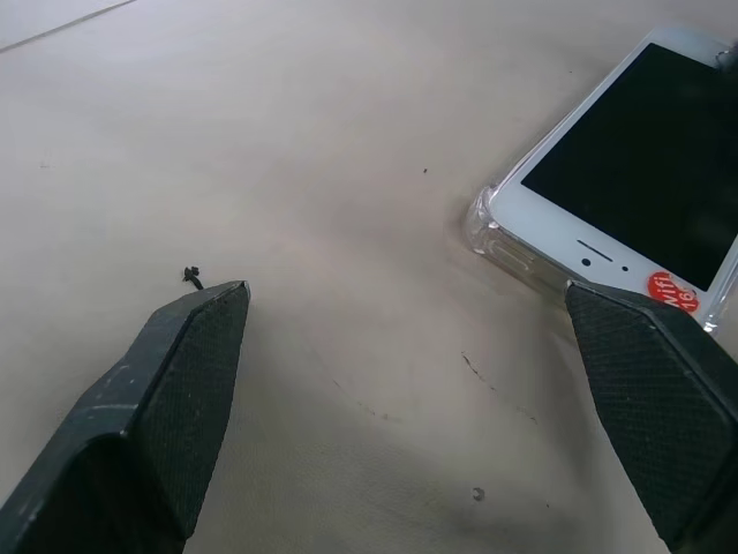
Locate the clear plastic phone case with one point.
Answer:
[487,226]

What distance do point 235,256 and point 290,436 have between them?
0.04 metres

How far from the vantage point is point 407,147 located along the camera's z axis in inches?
5.43

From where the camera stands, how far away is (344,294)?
0.11 meters

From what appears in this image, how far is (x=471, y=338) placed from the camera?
107mm

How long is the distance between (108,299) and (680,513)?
110 mm

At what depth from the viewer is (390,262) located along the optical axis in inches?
4.54

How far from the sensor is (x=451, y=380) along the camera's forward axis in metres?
0.10

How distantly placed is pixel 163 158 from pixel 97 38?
0.07 metres

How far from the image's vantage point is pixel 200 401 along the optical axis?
7.0cm

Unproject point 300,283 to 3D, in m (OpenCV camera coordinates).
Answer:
(-0.016, 0.001, 0.108)

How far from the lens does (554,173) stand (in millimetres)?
126

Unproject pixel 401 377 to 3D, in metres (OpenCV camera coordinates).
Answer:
(0.007, 0.022, 0.099)

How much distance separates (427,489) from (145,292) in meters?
0.07

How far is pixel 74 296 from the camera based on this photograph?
0.10m

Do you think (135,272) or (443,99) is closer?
(135,272)

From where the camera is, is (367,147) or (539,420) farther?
(367,147)

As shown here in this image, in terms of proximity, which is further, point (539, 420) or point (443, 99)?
point (443, 99)
